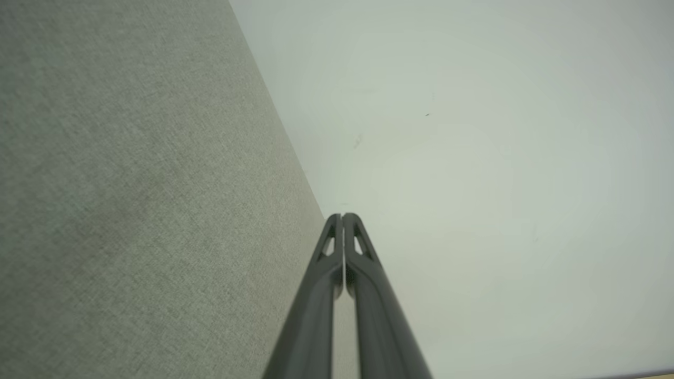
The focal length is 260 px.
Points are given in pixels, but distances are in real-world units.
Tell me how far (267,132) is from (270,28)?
308mm

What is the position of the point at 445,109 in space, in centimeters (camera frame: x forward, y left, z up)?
(53.5, -23.2, 15.2)

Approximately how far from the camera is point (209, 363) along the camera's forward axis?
0.505ft

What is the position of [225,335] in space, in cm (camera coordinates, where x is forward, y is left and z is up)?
(17.0, 7.1, -10.1)

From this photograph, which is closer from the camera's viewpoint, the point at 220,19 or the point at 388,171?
the point at 220,19

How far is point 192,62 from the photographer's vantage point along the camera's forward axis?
8.20 inches

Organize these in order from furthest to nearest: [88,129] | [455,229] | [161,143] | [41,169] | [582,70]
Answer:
[455,229]
[582,70]
[161,143]
[88,129]
[41,169]

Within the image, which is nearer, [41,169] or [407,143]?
[41,169]

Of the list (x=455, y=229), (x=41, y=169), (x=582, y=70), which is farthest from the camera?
(x=455, y=229)

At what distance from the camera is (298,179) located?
361 millimetres

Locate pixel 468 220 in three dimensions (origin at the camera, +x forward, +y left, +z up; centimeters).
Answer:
(62.3, -32.5, -9.1)

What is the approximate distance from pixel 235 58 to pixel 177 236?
0.689 feet

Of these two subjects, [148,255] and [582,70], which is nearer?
[148,255]

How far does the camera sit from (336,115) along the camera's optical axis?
1.859ft

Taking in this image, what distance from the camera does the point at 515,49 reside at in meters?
0.469

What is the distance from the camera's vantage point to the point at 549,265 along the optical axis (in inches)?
27.13

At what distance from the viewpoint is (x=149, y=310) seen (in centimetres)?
13.1

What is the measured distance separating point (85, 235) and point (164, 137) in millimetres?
74

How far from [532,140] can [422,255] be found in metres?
0.359

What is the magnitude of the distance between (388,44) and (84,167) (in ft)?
1.644

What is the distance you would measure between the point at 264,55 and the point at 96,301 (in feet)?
1.686

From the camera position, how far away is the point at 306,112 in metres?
0.571

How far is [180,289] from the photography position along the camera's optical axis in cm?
14.8
